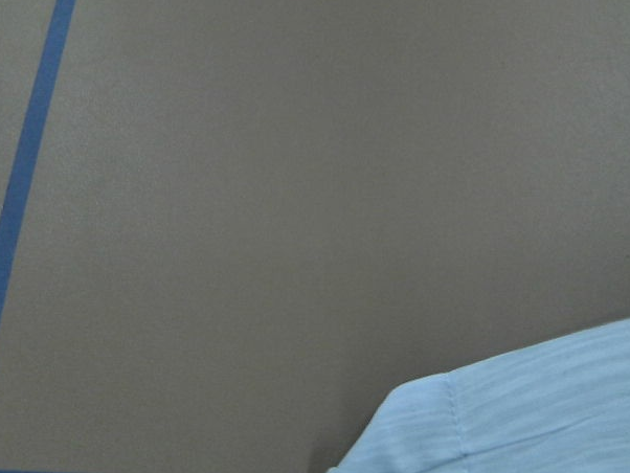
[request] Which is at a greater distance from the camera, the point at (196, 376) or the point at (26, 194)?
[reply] point at (26, 194)
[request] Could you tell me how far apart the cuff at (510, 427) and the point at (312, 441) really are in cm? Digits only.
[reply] 6.4
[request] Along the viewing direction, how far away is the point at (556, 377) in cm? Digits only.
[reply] 15.9
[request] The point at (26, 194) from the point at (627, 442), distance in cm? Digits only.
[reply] 23.9
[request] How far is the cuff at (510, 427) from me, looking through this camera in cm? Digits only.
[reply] 15.5
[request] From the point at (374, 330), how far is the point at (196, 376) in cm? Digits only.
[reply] 6.5
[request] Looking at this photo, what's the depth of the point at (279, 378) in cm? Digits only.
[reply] 17.0
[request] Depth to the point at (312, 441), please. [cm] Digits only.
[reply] 16.2
